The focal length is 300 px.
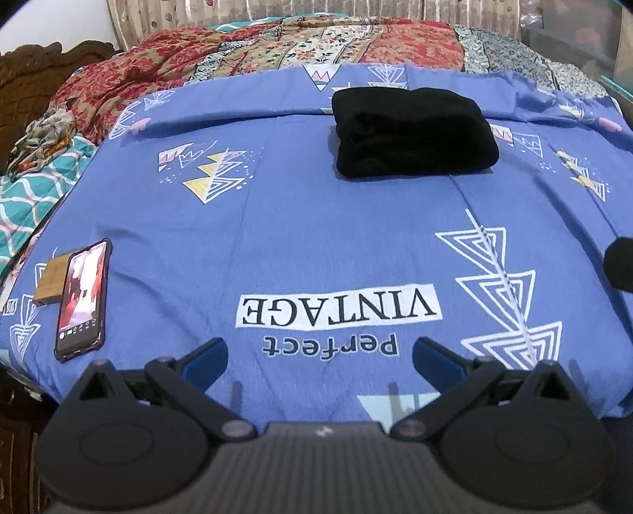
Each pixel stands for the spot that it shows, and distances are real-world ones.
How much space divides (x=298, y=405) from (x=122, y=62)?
1.108 m

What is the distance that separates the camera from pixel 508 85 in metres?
0.461

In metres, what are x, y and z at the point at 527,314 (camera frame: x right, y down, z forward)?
(0.177, 0.038, 0.210)

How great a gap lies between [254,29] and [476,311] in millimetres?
1247

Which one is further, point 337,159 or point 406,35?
point 406,35

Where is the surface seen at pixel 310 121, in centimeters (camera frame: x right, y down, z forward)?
(-2.5, -27.3, 48.8)

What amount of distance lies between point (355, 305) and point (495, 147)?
0.284 metres

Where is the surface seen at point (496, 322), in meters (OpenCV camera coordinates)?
(0.142, 0.042, 0.211)

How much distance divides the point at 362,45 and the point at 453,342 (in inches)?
27.07

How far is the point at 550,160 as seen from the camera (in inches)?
14.33

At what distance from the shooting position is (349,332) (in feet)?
0.738

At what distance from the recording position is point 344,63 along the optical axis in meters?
0.529

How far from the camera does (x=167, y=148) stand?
1.666 ft

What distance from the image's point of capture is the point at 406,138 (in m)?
0.317

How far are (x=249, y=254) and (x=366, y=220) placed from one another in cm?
12.6

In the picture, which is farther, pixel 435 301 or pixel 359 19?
pixel 359 19

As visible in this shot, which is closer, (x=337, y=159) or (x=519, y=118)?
(x=337, y=159)

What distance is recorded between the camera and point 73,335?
0.228 metres

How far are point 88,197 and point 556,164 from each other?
2.779 feet

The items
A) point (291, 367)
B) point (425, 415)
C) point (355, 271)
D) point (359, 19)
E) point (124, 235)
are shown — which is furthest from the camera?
point (359, 19)

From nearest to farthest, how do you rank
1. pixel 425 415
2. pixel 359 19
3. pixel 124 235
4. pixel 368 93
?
pixel 425 415
pixel 124 235
pixel 368 93
pixel 359 19

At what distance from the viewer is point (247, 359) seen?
0.216 metres

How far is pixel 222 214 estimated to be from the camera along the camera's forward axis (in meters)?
0.330
